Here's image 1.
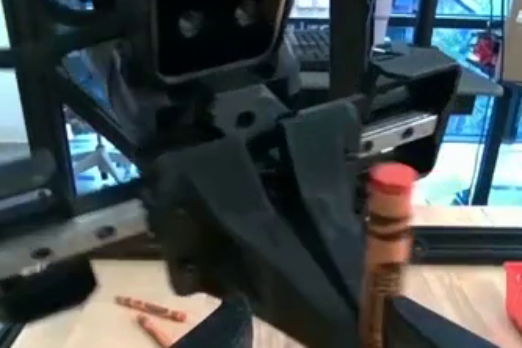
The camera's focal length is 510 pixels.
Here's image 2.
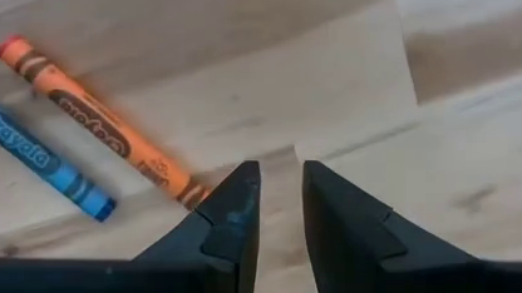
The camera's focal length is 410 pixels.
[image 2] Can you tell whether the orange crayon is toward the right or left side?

Left.

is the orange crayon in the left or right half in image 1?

Right.

